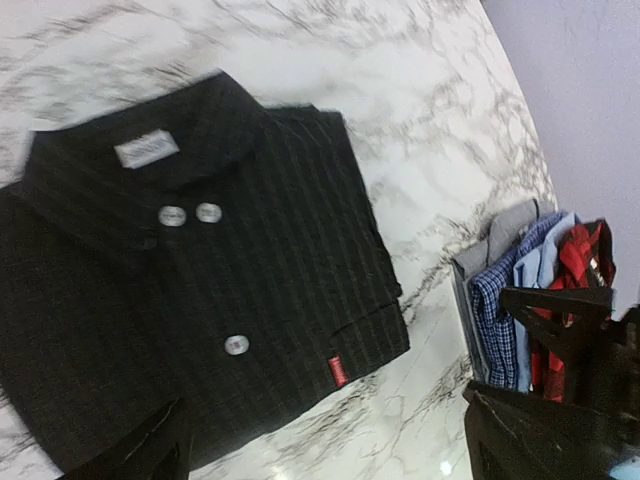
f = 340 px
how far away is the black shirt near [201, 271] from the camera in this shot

Approximately 18.4 centimetres.

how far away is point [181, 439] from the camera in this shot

Approximately 8.4 centimetres.

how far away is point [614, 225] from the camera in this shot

Approximately 43.3 centimetres.

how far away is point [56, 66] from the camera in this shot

Approximately 16.8 centimetres.

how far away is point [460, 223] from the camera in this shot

Approximately 34.2 centimetres.

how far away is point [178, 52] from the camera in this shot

Approximately 21.3 centimetres.

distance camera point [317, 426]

Approximately 25.1 centimetres.

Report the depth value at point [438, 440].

Approximately 31.5 centimetres.

